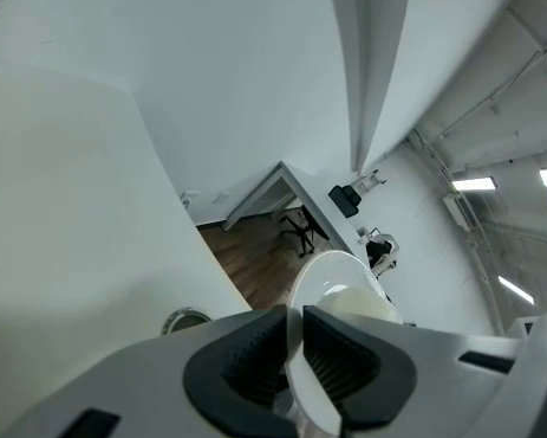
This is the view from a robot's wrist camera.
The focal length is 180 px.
Operator: What depth would a depth sensor at the camera report for the surface at 268,219?
A: 4187 mm
B: 2223 mm
Robot: B
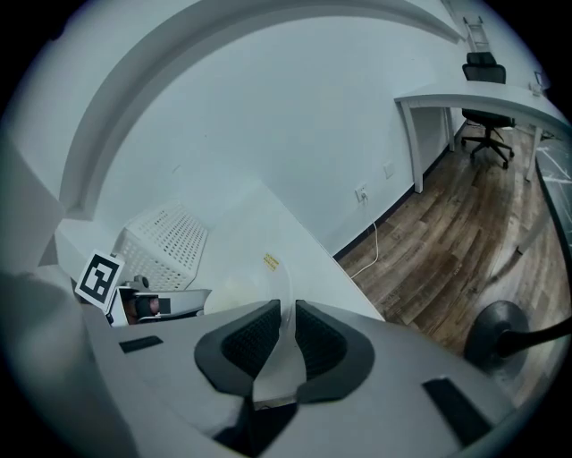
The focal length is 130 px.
Operator: What depth would a depth sensor at the camera report for the surface at 222,189?
A: 510 mm
B: 271 mm
C: 961 mm
D: 144 mm
Robot: A
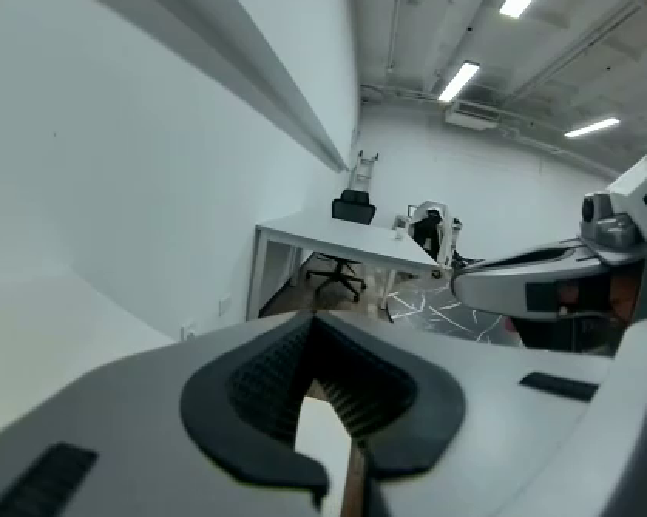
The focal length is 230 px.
Operator: What depth would a depth sensor at the camera report for the surface at 229,62?
A: 584 mm
B: 1538 mm
C: 2495 mm
D: 948 mm
Robot: A
